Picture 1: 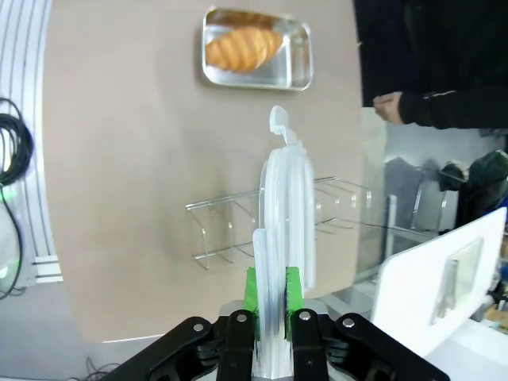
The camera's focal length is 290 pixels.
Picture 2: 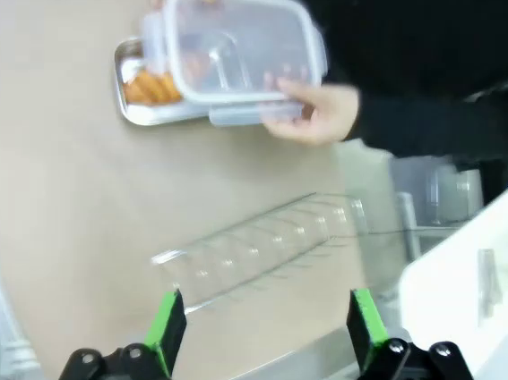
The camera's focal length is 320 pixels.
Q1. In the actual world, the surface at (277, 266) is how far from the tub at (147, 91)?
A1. My estimate is 338 mm.

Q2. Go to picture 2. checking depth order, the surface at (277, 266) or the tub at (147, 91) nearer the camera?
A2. It looks like the tub at (147, 91) is nearer.

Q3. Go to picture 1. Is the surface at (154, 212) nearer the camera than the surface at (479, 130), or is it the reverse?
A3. It's the surface at (154, 212).

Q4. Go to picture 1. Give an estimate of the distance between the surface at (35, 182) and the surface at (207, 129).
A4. 358 mm or so.

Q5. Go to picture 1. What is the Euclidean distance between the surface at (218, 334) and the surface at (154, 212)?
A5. Somewhere around 357 mm.

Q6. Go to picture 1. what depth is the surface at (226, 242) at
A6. Roughly 489 mm from the viewpoint.

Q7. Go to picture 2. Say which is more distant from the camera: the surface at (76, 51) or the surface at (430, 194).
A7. The surface at (430, 194).

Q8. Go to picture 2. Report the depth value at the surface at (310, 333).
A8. Depth: 541 mm.

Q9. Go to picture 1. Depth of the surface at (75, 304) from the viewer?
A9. About 395 mm from the camera.

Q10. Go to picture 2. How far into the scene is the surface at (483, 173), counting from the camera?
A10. I'd say 1677 mm.

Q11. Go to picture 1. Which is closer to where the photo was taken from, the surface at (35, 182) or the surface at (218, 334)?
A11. The closer one is the surface at (218, 334).

